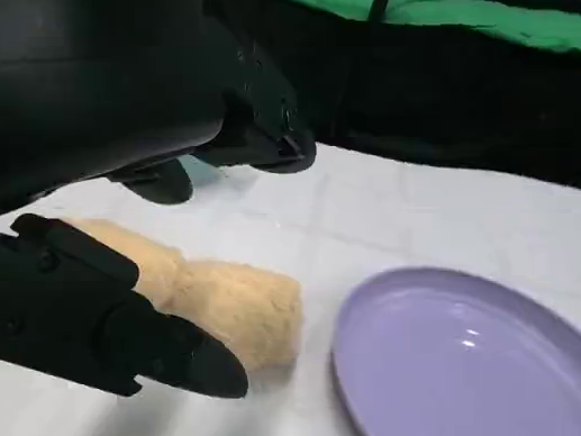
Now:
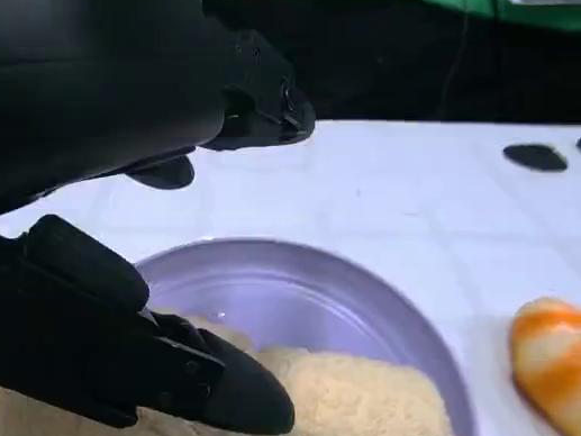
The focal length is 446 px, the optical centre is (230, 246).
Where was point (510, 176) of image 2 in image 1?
out of view
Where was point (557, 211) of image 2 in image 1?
out of view
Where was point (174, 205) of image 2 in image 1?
[381, 223]
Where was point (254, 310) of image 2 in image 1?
[466, 330]
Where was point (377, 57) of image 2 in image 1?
[542, 113]
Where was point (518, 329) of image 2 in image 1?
out of view
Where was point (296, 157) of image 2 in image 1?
[479, 203]
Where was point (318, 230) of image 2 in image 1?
[506, 275]
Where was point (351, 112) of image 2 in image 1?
[499, 159]
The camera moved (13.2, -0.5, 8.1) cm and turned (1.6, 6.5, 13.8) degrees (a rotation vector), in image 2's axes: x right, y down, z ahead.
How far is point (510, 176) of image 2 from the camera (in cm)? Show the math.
Match in image 1: out of view, so can't triangulate
Depth by eye ≈ 39.0 cm
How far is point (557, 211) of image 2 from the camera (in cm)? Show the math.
Match in image 1: out of view, so can't triangulate
Depth by eye ≈ 34.7 cm
